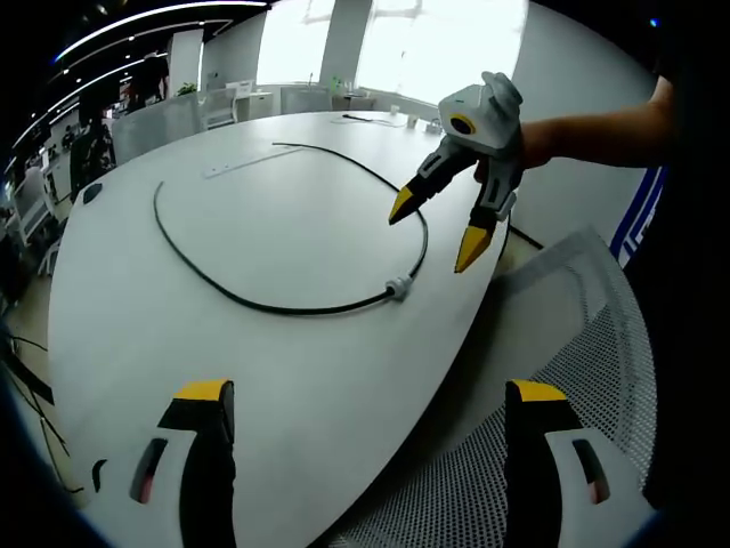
* **the gland at <398, 288> depth from viewpoint:** 0.271 m
* **closest between the spot at <343, 158> and the spot at <305, 384>:** The spot at <305, 384>
* **depth to the spot at <546, 327>:** 0.224 m
* **nearer the camera, the spot at <391, 260> or the spot at <489, 368>:** The spot at <489, 368>
* **sensor-to-spot at <423, 403> distance:** 0.197 m
* **the spot at <473, 135> range from camera:** 0.188 m
